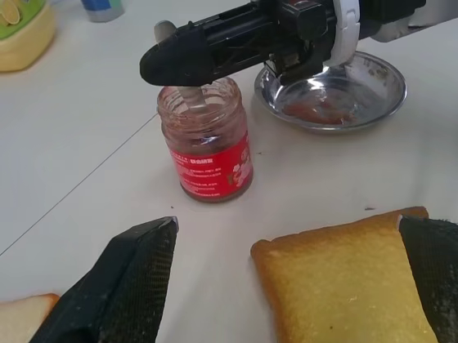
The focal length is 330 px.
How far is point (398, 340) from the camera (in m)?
0.15
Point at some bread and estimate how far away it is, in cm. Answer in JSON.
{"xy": [355, 332], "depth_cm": 15.9}
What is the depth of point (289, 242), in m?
0.20
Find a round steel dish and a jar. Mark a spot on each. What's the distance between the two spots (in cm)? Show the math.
Round steel dish: pixel (352, 95), depth ≈ 32.1 cm
Jar: pixel (206, 139), depth ≈ 20.1 cm
Difference across the image ≈ 14.1 cm
Depth difference = 32.1 − 20.1 = 12.0 cm
Distance = √(difference across the image² + depth difference²) = √(14.1² + 12.0²) = 18.5 cm
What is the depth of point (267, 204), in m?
0.25
